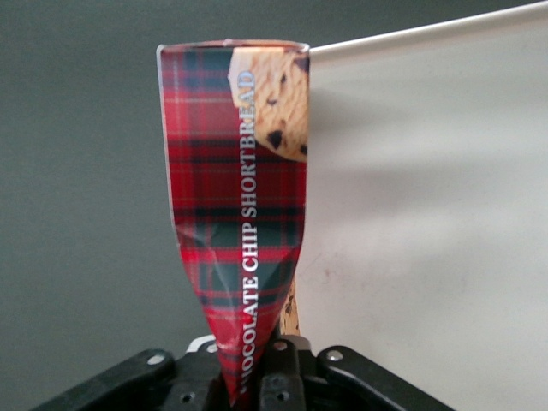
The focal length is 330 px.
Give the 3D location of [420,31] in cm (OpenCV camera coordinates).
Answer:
(8.3, -10.3, 18.9)

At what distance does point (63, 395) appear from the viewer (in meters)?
0.09

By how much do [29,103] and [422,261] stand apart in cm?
29.9

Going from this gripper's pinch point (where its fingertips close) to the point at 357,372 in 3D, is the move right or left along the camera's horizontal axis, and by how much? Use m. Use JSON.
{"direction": "right", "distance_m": 0.037}

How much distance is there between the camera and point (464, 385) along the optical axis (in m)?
0.22

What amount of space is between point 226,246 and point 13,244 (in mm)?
263

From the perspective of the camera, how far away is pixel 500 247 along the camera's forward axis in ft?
0.66

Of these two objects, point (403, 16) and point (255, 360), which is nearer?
point (255, 360)

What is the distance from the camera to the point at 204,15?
212mm

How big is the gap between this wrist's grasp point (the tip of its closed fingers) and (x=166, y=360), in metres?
0.06

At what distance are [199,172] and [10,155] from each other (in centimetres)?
24.7

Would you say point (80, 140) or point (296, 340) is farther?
point (80, 140)

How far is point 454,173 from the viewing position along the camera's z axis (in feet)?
0.65

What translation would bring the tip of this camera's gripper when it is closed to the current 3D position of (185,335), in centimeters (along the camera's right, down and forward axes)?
(-5.6, 4.2, 8.5)

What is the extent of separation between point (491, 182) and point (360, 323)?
12.0 cm

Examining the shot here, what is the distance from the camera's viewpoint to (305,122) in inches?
3.56

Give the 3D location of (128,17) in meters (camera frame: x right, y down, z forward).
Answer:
(-0.099, -0.129, 0.221)

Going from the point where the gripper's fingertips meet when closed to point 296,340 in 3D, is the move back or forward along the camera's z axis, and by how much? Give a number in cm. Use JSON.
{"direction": "back", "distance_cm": 3.3}

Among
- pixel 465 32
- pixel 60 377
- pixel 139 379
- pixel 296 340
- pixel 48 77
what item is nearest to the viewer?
pixel 139 379

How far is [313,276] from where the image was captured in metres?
0.22

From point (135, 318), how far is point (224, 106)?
0.22 m

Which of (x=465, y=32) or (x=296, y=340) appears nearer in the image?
(x=296, y=340)

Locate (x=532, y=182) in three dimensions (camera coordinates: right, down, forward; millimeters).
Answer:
(149, -16, 192)

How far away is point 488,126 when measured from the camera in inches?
7.55

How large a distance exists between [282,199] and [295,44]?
41 millimetres

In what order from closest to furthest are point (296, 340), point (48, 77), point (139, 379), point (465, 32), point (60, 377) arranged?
point (139, 379) → point (296, 340) → point (465, 32) → point (48, 77) → point (60, 377)

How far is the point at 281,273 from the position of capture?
0.10 metres
